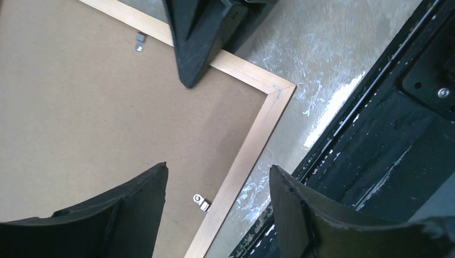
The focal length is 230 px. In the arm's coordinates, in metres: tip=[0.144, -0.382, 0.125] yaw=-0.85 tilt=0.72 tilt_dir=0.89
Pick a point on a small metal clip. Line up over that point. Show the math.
Small metal clip: at (199, 200)
Spot straight below the gripper: (234, 143)
Error right in the picture ≈ -0.041 m
Error up in the picture ≈ -0.071 m
Picture right, in the arm's axes = (cos(yaw), sin(yaw)) = (cos(-0.85), sin(-0.85)) = (0.660, -0.751)
Picture up, in the arm's axes = (-sin(yaw), cos(yaw)) = (0.751, 0.660)
Move = error right · picture right + error up · picture up = -0.041 · (0.660, -0.751) + (-0.071) · (0.751, 0.660) = (-0.080, -0.016) m
Target = tip + move = (0.144, -0.382) + (-0.080, -0.016) = (0.064, -0.398) m
Length of the move = √((-0.080)² + (-0.016)²) = 0.082 m
Lined up before the move (within 0.02 m)? 0.082 ≥ 0.02, so no
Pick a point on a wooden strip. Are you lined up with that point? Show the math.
Wooden strip: at (229, 64)
Spot straight below the gripper: (234, 143)
Error right in the picture ≈ -0.001 m
Error up in the picture ≈ 0.074 m
Picture right, in the arm's axes = (cos(yaw), sin(yaw)) = (cos(-0.85), sin(-0.85)) = (0.660, -0.751)
Picture up, in the arm's axes = (-sin(yaw), cos(yaw)) = (0.751, 0.660)
Move = error right · picture right + error up · picture up = -0.001 · (0.660, -0.751) + 0.074 · (0.751, 0.660) = (0.055, 0.050) m
Target = tip + move = (0.144, -0.382) + (0.055, 0.050) = (0.199, -0.332) m
Length of the move = √(0.055² + 0.050²) = 0.074 m
Lined up (within 0.02 m)? 0.074 ≥ 0.02, so no
